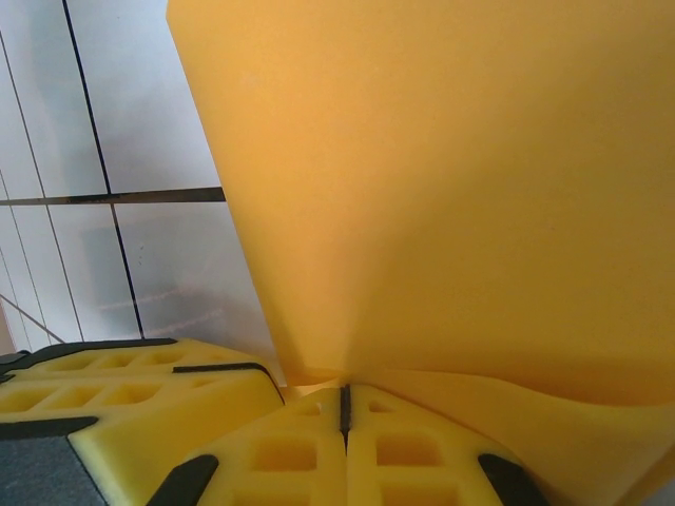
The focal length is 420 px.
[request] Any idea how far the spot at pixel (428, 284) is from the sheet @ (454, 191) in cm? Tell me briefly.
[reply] Best guess: 1.7 centimeters.
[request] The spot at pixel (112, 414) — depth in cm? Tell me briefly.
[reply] Close to 7.9 centimeters.
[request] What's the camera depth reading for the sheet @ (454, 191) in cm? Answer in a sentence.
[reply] It's about 6.5 centimeters away.
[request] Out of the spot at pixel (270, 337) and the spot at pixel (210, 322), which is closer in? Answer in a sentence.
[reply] The nearer one is the spot at pixel (270, 337).
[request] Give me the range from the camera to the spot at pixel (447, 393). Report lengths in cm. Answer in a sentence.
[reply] That's 7.5 centimeters.
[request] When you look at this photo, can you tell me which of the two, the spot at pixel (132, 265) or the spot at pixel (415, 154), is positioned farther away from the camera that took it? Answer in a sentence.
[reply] The spot at pixel (132, 265) is further.
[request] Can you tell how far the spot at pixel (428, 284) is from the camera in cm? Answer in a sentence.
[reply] I'd say 7.3 centimeters.
